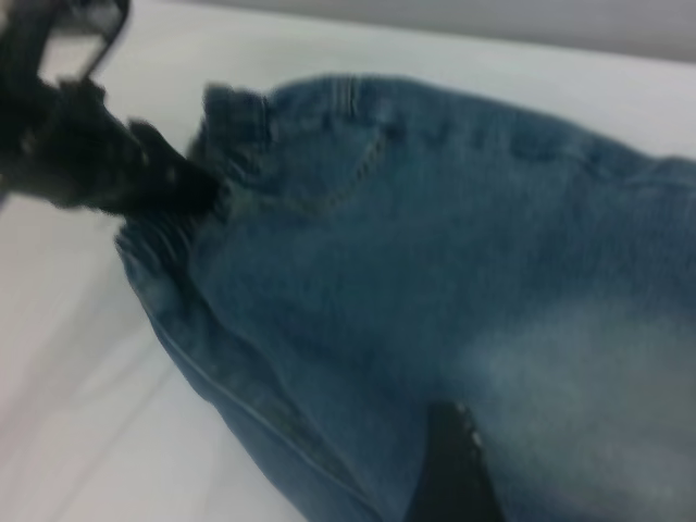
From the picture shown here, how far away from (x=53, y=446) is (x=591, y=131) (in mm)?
331

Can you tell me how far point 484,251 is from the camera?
0.321 m

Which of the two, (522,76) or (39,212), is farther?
(39,212)

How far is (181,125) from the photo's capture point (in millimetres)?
497

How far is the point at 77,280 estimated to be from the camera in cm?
44.5

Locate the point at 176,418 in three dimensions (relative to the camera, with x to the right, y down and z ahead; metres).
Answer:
(-0.085, 0.078, 0.343)

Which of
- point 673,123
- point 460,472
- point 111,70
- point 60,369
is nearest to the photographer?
point 460,472

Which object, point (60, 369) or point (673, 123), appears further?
point (60, 369)

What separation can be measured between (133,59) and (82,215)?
18.0 centimetres

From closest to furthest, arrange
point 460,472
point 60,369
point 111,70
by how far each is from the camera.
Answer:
point 460,472, point 60,369, point 111,70

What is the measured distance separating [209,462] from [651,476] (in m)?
0.194

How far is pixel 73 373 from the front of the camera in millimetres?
396

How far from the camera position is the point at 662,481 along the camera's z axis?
23.9cm

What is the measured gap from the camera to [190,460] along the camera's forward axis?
32.5cm

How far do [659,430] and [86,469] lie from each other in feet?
0.907

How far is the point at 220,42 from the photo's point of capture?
1.761 ft

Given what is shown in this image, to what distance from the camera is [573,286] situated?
11.60 inches

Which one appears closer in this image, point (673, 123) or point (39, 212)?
point (673, 123)

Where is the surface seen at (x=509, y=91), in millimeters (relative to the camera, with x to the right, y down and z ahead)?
(93, -97, 367)

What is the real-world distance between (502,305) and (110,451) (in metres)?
0.216

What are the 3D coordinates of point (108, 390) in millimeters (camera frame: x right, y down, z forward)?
(-132, 70, 376)

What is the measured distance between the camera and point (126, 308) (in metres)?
0.408
